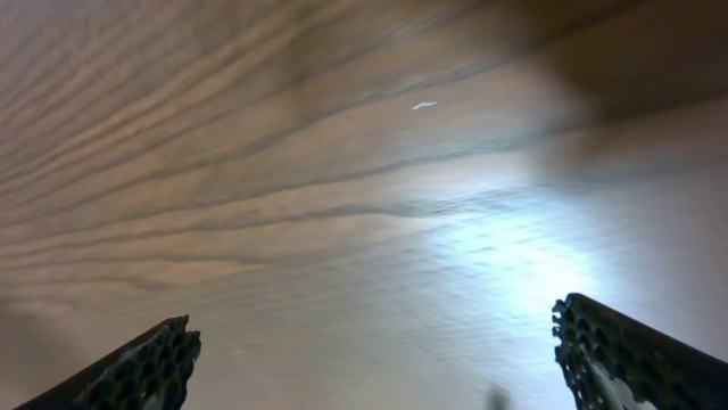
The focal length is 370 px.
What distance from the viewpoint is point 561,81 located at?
0.101 m

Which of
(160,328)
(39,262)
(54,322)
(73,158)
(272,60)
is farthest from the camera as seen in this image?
(54,322)

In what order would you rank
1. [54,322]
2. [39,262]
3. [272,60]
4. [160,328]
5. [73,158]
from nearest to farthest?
1. [160,328]
2. [272,60]
3. [73,158]
4. [39,262]
5. [54,322]

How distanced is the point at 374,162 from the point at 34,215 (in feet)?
0.731

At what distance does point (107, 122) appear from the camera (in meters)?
0.165

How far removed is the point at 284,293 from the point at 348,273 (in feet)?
0.131

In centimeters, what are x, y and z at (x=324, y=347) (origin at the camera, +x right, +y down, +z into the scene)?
(-1.9, 7.5, 19.2)

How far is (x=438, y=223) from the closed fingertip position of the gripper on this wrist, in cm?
5.6

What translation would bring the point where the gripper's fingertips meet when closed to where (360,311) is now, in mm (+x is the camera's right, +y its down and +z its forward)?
(0, 15, 76)

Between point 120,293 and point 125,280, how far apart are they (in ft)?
0.052

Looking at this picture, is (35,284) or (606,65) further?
(35,284)

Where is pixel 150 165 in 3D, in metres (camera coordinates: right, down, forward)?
(-0.096, -0.017, 0.169)

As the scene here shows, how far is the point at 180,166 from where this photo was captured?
16.3cm

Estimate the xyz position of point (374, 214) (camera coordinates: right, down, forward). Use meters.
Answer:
(0.005, 0.004, 0.142)

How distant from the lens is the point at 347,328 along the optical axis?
0.179m

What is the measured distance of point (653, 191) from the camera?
0.353 ft

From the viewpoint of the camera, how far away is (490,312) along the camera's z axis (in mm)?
147

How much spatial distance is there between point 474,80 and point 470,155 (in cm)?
2.3

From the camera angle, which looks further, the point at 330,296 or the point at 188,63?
the point at 330,296

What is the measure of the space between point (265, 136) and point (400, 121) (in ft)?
0.174

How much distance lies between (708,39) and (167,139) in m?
0.180

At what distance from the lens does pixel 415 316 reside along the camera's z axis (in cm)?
16.0

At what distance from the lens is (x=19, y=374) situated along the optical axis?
14.43 inches

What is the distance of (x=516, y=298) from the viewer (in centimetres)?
13.9

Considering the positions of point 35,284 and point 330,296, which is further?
point 35,284

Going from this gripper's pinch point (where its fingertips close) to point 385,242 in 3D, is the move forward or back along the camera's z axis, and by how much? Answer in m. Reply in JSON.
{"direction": "forward", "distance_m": 0.052}

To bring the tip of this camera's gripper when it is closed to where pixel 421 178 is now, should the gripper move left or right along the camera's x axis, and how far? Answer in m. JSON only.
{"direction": "right", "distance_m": 0.021}
